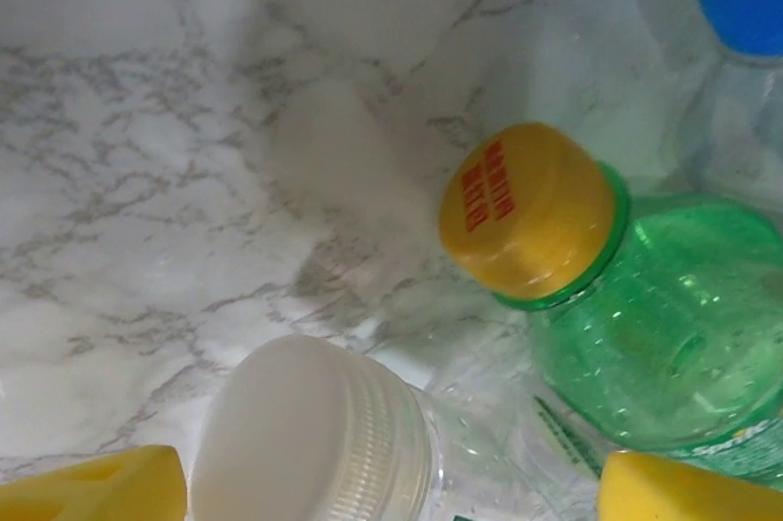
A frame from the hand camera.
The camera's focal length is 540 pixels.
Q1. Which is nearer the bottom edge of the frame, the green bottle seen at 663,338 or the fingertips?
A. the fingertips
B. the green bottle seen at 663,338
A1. A. the fingertips

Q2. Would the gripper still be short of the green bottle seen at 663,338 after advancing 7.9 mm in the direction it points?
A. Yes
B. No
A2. A. Yes

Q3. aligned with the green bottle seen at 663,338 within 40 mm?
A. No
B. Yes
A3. A. No

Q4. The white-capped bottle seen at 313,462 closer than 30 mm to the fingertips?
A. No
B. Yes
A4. B. Yes

